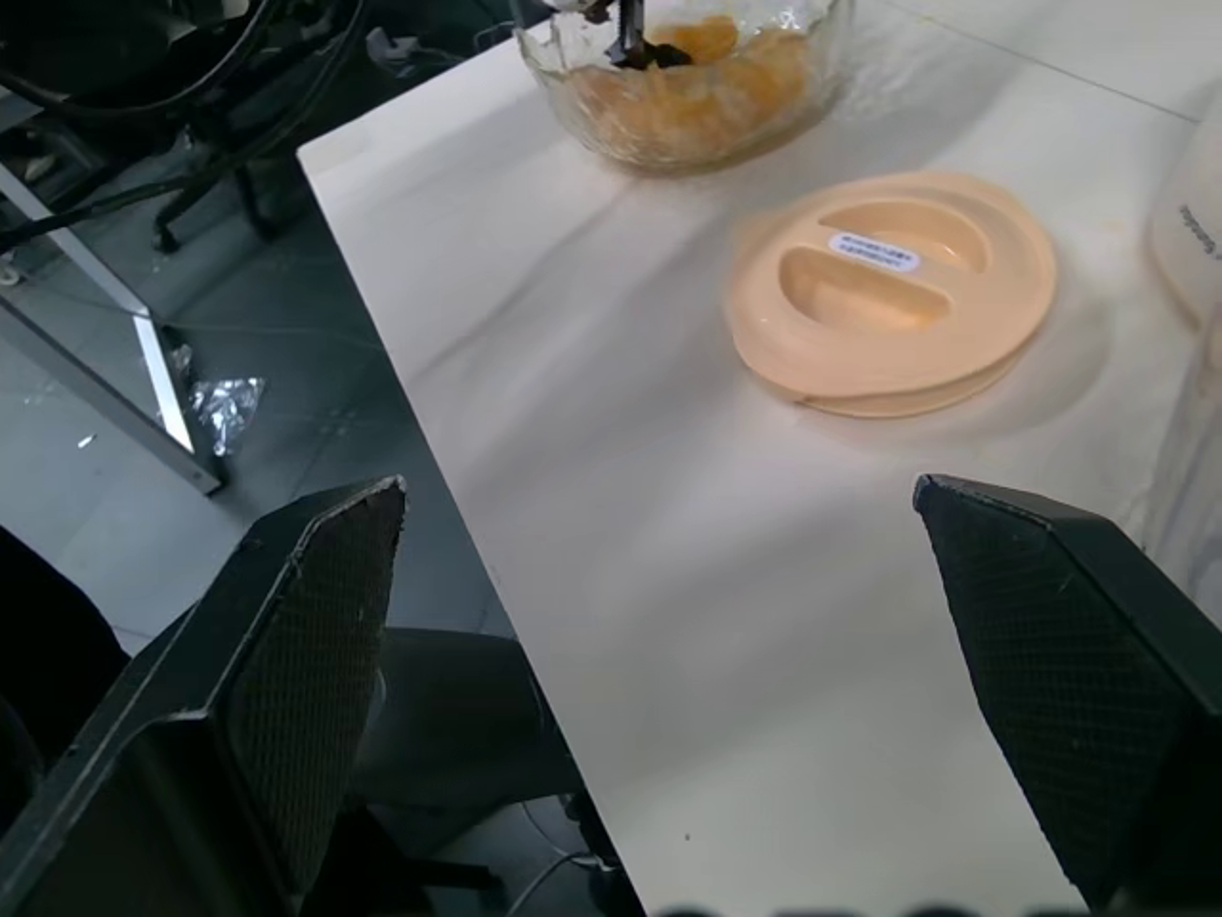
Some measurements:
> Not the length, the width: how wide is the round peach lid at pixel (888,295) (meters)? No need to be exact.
About 0.13 m
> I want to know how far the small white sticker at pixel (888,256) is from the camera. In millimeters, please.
About 300 mm
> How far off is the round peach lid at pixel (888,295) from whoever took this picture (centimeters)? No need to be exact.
About 30 cm
